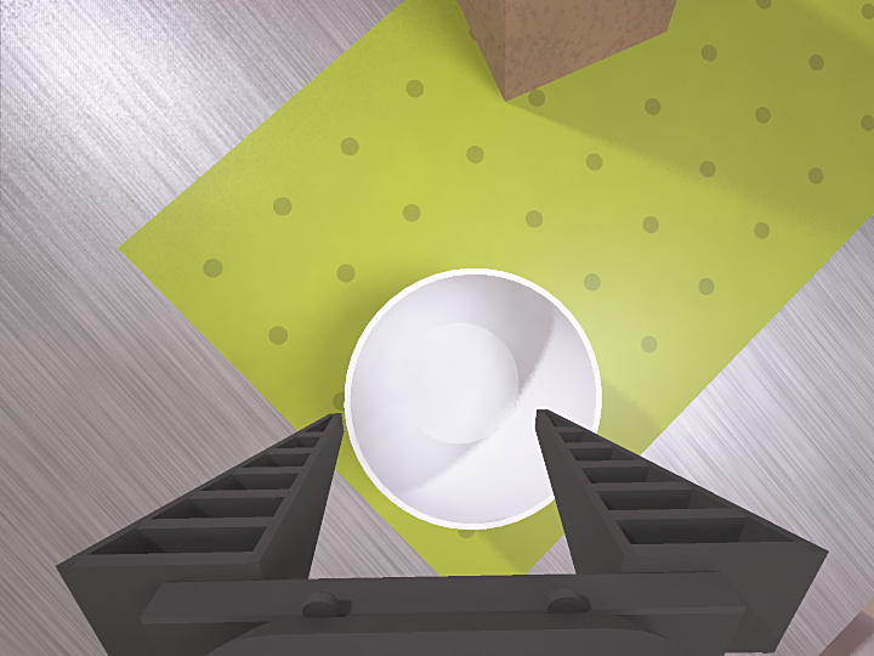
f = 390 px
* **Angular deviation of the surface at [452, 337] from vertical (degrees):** 90
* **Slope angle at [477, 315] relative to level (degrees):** 53
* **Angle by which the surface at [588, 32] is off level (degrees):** 60
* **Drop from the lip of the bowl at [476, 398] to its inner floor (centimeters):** 4.9
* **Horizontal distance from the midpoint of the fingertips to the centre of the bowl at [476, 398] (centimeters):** 1.9
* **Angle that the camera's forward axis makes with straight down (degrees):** 5
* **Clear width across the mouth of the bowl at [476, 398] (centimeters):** 10.2
